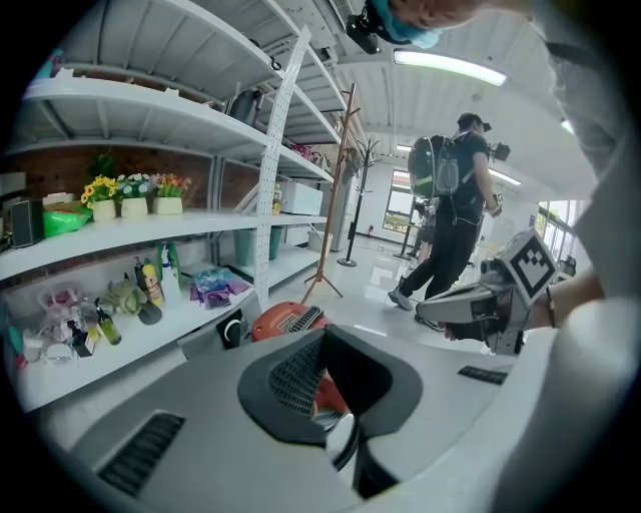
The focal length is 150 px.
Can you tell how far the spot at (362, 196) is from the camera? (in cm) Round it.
About 189 cm
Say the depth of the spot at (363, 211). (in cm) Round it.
About 468 cm
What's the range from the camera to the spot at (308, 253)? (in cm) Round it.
About 169 cm
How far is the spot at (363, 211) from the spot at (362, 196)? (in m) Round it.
About 2.97 m
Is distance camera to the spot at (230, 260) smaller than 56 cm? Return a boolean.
False
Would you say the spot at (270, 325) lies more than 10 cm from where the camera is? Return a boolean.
True
